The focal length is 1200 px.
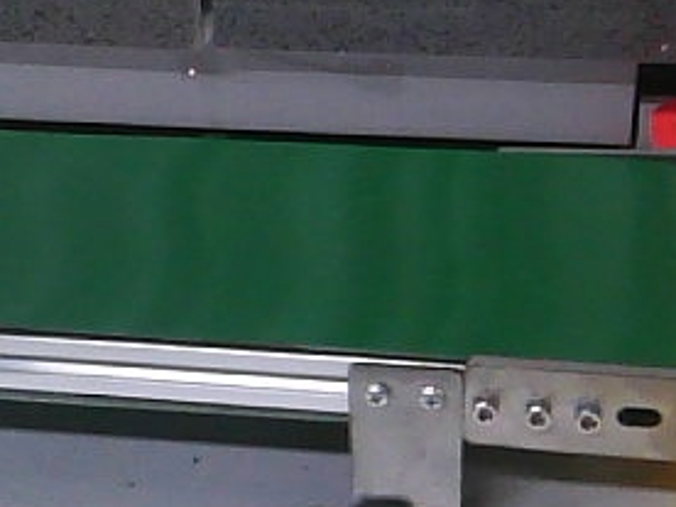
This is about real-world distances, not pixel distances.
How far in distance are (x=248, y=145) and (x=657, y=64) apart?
24.2cm

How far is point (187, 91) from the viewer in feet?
2.18

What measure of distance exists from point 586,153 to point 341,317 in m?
0.15

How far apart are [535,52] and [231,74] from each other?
164 millimetres

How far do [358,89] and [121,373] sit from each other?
12.77 inches

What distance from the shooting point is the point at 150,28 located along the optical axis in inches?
25.02

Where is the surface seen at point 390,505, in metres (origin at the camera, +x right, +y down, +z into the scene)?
(0.005, 0.023, 0.111)

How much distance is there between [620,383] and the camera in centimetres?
32.9

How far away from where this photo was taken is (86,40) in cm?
64.5

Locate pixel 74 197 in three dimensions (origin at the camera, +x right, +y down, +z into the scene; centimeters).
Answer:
(-9.7, -2.1, 44.5)

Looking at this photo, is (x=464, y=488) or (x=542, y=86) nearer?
(x=464, y=488)

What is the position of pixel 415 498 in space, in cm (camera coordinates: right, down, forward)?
(2.3, 7.3, 36.0)

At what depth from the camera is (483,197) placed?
434 millimetres

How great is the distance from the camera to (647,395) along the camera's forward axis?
12.94 inches

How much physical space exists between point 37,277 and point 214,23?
27.3cm

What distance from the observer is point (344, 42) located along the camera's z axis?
0.62 meters

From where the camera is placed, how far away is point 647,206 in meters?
0.42

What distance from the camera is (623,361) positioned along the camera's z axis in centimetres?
33.4

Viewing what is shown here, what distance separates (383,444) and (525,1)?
0.31m
